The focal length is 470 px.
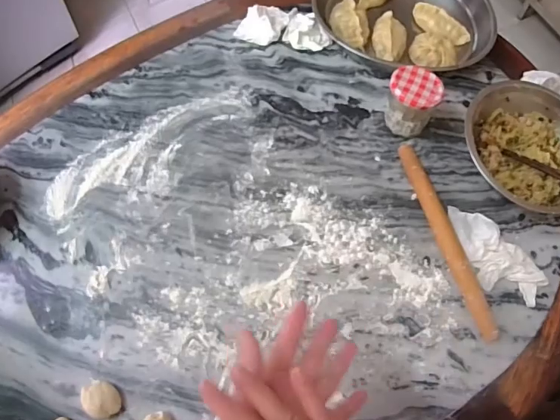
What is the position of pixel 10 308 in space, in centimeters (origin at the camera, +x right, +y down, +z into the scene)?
(-39.8, 12.9, 57.7)

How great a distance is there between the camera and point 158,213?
1.993ft

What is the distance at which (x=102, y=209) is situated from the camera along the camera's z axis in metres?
0.614

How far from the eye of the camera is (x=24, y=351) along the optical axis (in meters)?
0.558

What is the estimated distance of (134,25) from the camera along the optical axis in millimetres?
1932

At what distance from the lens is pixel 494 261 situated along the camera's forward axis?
1.794 feet

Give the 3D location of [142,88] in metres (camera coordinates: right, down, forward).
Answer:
(-0.224, -0.187, 0.693)

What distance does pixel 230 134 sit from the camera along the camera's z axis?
65.1cm

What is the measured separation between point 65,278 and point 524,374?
61.6 centimetres

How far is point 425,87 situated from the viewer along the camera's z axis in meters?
0.565

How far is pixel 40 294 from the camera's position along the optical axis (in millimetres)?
582

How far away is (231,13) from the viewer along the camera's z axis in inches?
29.76

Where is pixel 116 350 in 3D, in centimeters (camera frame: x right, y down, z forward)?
(-21.5, 16.9, 54.5)
